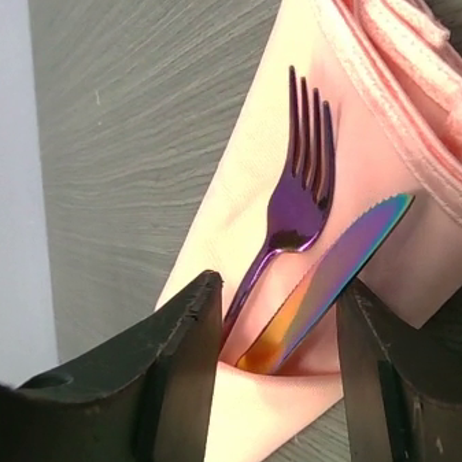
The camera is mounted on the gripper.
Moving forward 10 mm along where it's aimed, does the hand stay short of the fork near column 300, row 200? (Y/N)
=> Y.
